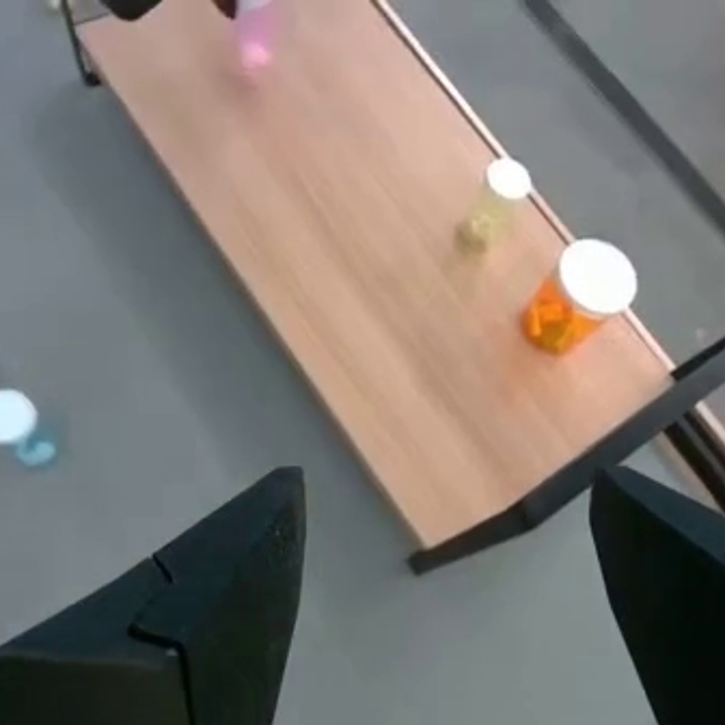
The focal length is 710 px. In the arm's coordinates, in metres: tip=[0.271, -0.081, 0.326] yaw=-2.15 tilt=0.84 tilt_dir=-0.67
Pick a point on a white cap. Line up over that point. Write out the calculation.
White cap: at (598, 277)
Going straight down, the gripper lands at: (360, 678)
Gap right in the image ≈ 0.114 m
Gap up in the image ≈ 0.189 m
Image right, in the arm's axes = (cos(yaw), sin(yaw)) = (cos(-2.15), sin(-2.15)) = (-0.547, -0.837)
Image up, in the arm's axes = (-sin(yaw), cos(yaw)) = (0.837, -0.547)
Move = gap right × image right + gap up × image up = 0.114 × (-0.547, -0.837) + 0.189 × (0.837, -0.547) = (0.096, -0.199) m
New position = tip + move = (0.271, -0.081) + (0.096, -0.199) = (0.367, -0.280) m
Length of the move = √(0.096² + (-0.199)²) = 0.221 m
Already lined up (within 0.02 m)? 0.221 ≥ 0.02, so no
